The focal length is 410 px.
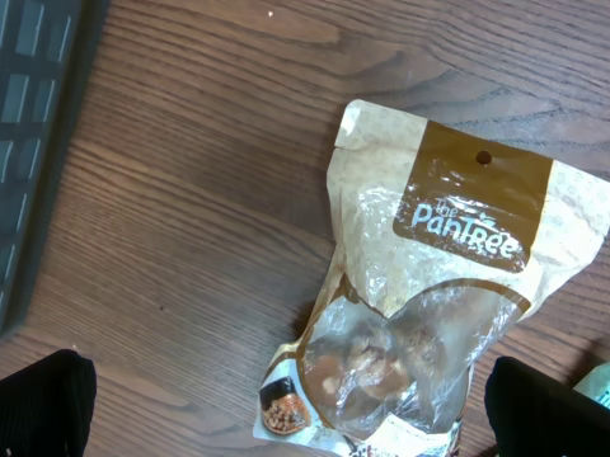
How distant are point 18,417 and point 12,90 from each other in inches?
7.60

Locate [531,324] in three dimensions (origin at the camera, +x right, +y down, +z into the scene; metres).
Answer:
(0.141, 0.060, 0.261)

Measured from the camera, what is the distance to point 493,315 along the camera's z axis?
0.726 ft

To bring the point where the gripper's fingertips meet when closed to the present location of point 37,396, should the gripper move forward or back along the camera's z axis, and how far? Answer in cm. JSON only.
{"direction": "back", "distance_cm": 1.9}

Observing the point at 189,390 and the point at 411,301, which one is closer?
the point at 411,301

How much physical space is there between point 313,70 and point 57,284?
0.821 ft

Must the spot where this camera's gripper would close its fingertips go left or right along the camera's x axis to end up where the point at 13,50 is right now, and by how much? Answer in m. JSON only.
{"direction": "left", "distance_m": 0.136}

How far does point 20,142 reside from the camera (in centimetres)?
22.4

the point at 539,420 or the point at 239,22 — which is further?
the point at 239,22

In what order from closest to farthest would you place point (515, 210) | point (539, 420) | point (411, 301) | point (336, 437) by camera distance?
point (539, 420) → point (515, 210) → point (411, 301) → point (336, 437)

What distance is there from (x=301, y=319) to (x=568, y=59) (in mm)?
222

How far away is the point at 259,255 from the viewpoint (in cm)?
28.2

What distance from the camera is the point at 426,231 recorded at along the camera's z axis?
0.224 metres

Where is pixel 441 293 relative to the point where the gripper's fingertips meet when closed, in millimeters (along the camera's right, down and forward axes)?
(80, 2, 136)

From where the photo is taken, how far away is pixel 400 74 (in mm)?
248

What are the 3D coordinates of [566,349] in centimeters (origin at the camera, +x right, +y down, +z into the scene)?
(16.2, 7.5, 26.1)

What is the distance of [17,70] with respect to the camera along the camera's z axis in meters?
0.199

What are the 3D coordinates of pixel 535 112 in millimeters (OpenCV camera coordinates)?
(132, -67, 241)

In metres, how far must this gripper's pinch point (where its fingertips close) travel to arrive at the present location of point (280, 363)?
0.176

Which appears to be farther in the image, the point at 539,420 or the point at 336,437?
the point at 336,437

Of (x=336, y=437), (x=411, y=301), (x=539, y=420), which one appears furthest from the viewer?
(x=336, y=437)

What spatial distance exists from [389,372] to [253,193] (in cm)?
13.9

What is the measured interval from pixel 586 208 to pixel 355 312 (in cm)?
13.6

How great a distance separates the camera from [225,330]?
0.296 m

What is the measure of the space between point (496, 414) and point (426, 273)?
14.1 centimetres

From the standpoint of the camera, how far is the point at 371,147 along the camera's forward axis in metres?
0.224

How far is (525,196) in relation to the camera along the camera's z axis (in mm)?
215
